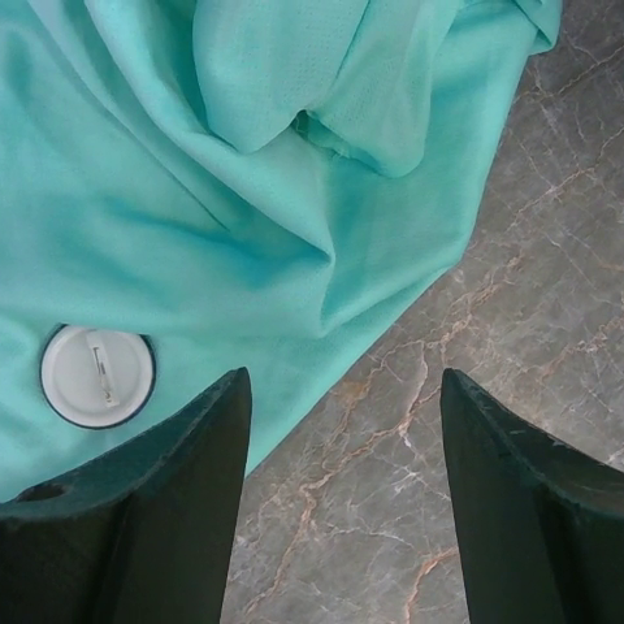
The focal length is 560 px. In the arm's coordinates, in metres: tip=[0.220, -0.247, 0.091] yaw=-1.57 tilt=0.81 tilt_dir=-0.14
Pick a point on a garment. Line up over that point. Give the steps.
Garment: at (181, 172)
Spot straight below the gripper: (320, 347)
Error right in the image ≈ -0.050 m
Error up in the image ≈ 0.065 m
Image right, in the arm's axes = (cos(yaw), sin(yaw)) = (cos(-1.57), sin(-1.57)) = (0.001, -1.000)
Image up, in the arm's axes = (-sin(yaw), cos(yaw)) = (1.000, 0.001)
Move = error right × image right + error up × image up = -0.050 × (0.001, -1.000) + 0.065 × (1.000, 0.001) = (0.065, 0.050) m
Goal = tip + move = (0.220, -0.247) + (0.065, 0.050) = (0.285, -0.197) m
Distance to move = √(0.065² + 0.050²) = 0.082 m
Already lined up (within 0.02 m)? 0.082 ≥ 0.02, so no
